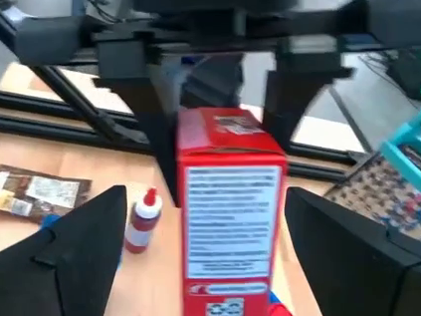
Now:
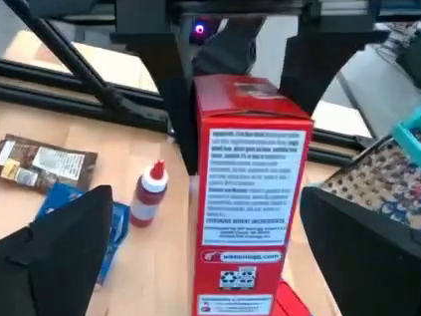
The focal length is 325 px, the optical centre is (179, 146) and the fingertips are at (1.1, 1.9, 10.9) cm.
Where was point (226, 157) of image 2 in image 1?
[205, 193]
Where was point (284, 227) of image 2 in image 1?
[266, 259]
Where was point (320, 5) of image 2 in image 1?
[292, 43]
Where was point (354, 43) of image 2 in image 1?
[322, 79]
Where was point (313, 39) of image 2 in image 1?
[286, 75]
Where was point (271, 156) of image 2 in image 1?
[248, 190]
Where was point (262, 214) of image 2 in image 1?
[244, 247]
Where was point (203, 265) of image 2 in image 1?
[190, 298]
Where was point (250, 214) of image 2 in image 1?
[232, 247]
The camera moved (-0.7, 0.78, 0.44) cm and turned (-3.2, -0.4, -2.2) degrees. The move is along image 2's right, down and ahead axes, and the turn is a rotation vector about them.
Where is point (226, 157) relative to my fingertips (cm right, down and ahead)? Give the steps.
Same point in image 1: (205, 193)
Lens distortion: small
With the camera's turn undone = (205, 193) rotated by (3.2, 0.4, 2.2) degrees = (206, 176)
Shift in x = 206 − 226 = -20 px
Pixels from centre = 206 − 179 = 27 px
Depth = (focal length × move right − pixels from centre × move ahead) ÷ shift = (325 × (-0.7) − 27 × 0.44) ÷ (-20) = (-227.5 − 11.88) ÷ (-20) = -239.38 ÷ (-20) = 12.0 cm
Right of the camera = (x − centre x) × depth ÷ focal length = (226 − 179) × 12.0 ÷ 325 = 1.7 cm
Down from the camera = (y − centre y) × depth ÷ focal length = (157 − 146) × 12.0 ÷ 325 = 0.4 cm
Offset = (right, down, depth) − fingertips = (1.7, 0.4, 12.0) − (1.1, 1.9, 10.9) = (0.6, -1.5, 1.1) cm
Between the fingers? maybe
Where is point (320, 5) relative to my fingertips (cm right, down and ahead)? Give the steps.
Same point in image 1: (292, 43)
Lens distortion: small
With the camera's turn undone = (292, 43) rotated by (3.2, 0.4, 2.2) degrees = (301, 27)
Shift in y = 27 − 5 = 22 px
Pixels from centre = 27 − 146 = -119 px
Depth = (focal length × move down − pixels from centre × move ahead) ÷ shift = (325 × 0.78 − (-119) × 0.44) ÷ 22 = (253.5 − (-52.36)) ÷ 22 = 305.86 ÷ 22 = 13.9 cm
Right of the camera = (x − centre x) × depth ÷ focal length = (320 − 179) × 13.9 ÷ 325 = 6.0 cm
Down from the camera = (y − centre y) × depth ÷ focal length = (5 − 146) × 13.9 ÷ 325 = -6.0 cm
Offset = (right, down, depth) − fingertips = (6.0, -6.0, 13.9) − (1.1, 1.9, 10.9) = (4.9, -7.9, 3.0) cm
Between the fingers? no
